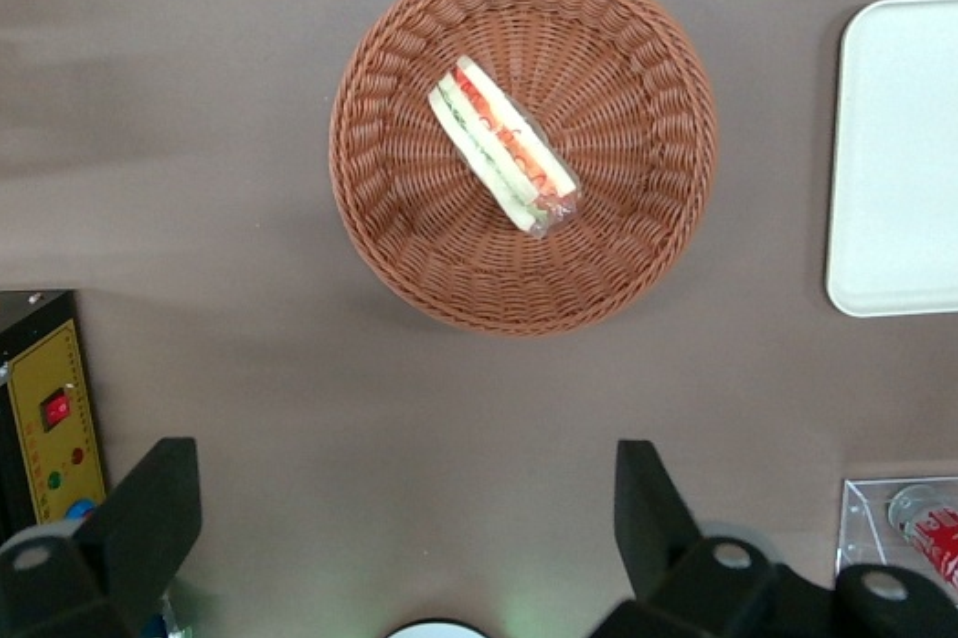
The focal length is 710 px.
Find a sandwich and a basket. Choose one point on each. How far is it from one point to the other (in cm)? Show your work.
Sandwich: at (501, 147), depth ≈ 49.8 cm
Basket: at (408, 242), depth ≈ 58.9 cm
Difference across the image ≈ 10.0 cm
Depth difference = 58.9 - 49.8 = 9.1 cm
Straight-line distance = √(difference across the image² + depth difference²) = √(10.0² + 9.1²) = 13.5 cm
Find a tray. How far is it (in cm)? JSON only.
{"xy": [946, 159], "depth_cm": 58.9}
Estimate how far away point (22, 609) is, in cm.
9.3
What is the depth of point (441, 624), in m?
0.687
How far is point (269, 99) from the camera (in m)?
0.584
